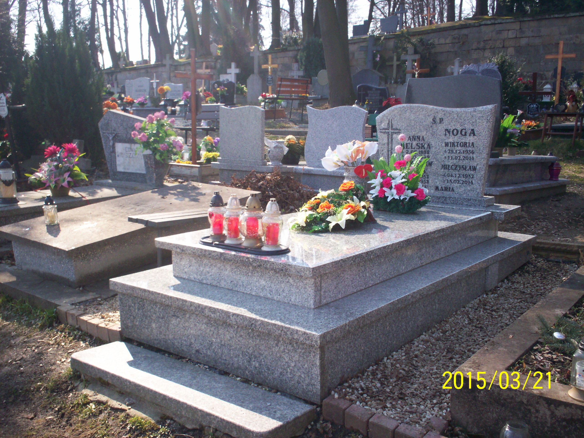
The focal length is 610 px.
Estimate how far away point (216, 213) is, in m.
3.000
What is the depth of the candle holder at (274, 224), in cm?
266.7
